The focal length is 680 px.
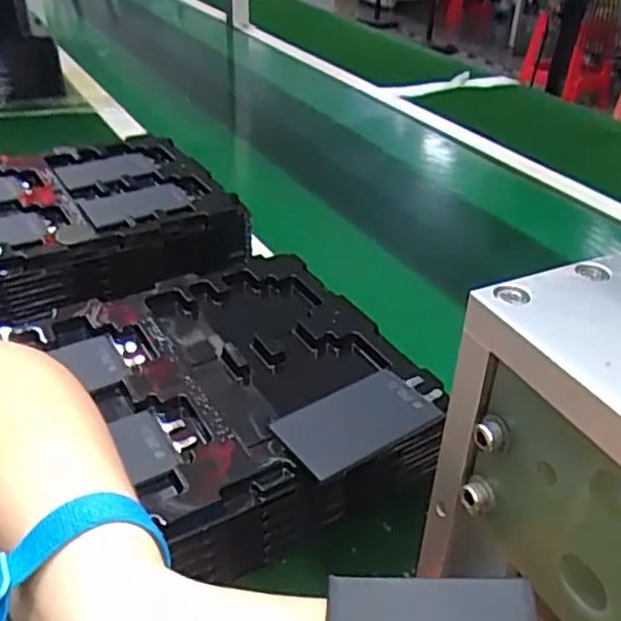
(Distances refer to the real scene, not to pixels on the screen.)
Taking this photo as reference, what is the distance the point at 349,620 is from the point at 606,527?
0.243ft

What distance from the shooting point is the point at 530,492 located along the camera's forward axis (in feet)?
0.61

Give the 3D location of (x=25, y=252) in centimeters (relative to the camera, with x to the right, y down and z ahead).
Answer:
(-22.5, -4.6, 54.4)

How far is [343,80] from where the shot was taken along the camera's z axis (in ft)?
4.06

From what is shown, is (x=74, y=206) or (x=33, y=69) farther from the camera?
(x=33, y=69)

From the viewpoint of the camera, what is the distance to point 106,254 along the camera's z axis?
0.56 m

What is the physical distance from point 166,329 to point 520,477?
341 mm

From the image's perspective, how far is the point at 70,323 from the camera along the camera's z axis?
48.7cm

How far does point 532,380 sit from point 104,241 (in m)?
0.47

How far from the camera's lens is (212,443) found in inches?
15.13

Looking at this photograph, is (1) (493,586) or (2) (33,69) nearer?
(1) (493,586)

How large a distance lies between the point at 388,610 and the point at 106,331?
0.34 metres

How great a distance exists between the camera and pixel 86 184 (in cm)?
66.1

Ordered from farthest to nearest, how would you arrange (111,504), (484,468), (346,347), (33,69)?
1. (33,69)
2. (346,347)
3. (111,504)
4. (484,468)

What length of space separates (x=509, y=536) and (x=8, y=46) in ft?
3.95

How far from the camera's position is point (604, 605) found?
6.53 inches

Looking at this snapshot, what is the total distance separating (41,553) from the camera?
21.1 centimetres

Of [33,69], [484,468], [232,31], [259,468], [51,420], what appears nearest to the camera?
[484,468]

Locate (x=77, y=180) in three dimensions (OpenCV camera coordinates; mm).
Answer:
(-224, -125, 665)

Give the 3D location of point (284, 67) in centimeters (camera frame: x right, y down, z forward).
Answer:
(-5.6, -52.8, 148.3)

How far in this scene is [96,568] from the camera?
0.20m

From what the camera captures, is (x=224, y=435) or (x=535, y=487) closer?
(x=535, y=487)

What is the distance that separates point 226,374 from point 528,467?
29.0 centimetres
